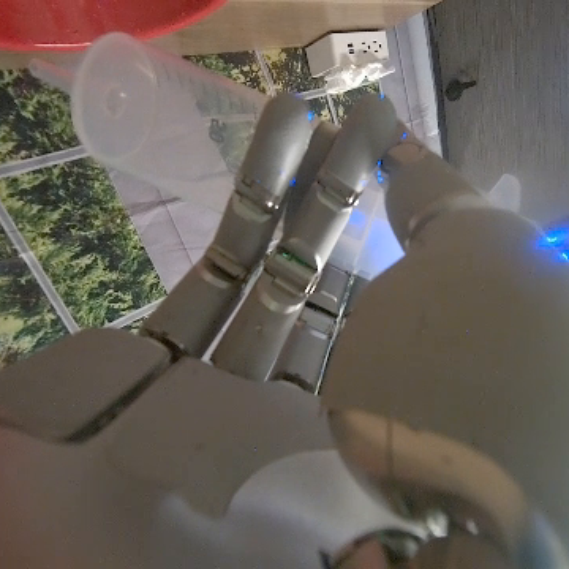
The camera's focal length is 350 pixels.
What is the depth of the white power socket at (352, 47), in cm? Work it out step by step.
True span: about 14.1 cm
Edge pixels: (309, 58), (386, 40)
Apparent span = sqrt((386 - 309)^2 + (58 - 40)^2) = 79 px
Depth = focal length * true span / apparent span = 350 * 14.1 / 79 = 62.5 cm
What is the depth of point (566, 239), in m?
0.261
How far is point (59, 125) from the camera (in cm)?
41.0
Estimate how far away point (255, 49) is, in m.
0.546
